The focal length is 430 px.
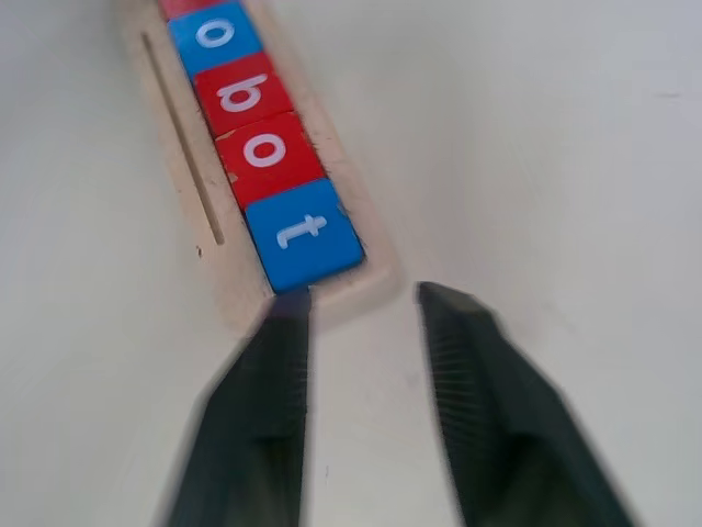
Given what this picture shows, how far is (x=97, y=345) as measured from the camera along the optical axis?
15.2cm

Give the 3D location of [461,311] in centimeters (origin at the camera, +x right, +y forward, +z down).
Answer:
(2.1, 7.8, 0.9)

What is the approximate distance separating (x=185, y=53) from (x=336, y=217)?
0.091 meters

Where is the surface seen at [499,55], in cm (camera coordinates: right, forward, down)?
(6.6, 18.4, -8.9)

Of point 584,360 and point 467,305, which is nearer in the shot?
point 467,305

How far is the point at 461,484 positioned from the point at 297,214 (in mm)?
88

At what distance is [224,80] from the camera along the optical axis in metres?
0.157

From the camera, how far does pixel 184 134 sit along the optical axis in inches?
6.03

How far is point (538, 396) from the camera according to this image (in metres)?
0.064

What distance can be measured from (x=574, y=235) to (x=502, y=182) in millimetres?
31

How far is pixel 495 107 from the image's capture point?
0.175 metres

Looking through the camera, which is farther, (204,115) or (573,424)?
(204,115)

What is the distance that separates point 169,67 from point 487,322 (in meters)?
0.152

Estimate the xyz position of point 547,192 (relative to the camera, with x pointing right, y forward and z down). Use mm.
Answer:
(75, 160, -27)

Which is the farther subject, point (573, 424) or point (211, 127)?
point (211, 127)

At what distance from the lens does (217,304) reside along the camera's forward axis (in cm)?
13.8

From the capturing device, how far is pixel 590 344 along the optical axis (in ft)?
0.465

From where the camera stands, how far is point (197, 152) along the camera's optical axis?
15.0cm

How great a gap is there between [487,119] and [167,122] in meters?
0.122

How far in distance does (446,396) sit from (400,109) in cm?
12.8

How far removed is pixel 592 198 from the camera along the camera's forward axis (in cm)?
15.9
